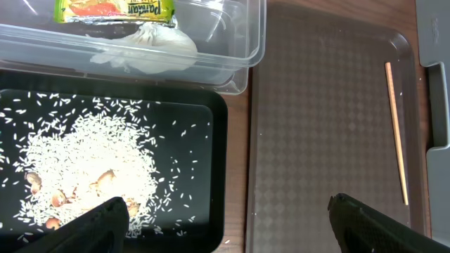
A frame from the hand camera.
* **the black tray near (190, 106) side-to-side offset from the gripper axis (m; use signs: + is right):** -0.048
* **the black tray near (190, 106) ahead of fingertips along the approach axis (m):** 0.214
